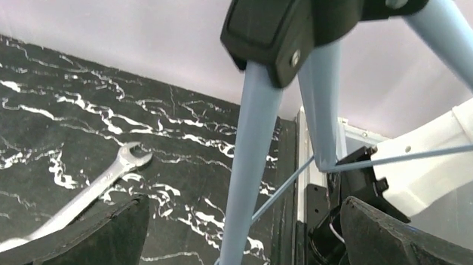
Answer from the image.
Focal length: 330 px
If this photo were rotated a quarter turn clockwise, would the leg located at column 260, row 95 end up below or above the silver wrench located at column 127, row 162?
below
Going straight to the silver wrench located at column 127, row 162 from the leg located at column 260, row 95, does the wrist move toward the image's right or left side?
left
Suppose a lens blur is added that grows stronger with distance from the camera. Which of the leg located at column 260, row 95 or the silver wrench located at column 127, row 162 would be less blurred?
the leg
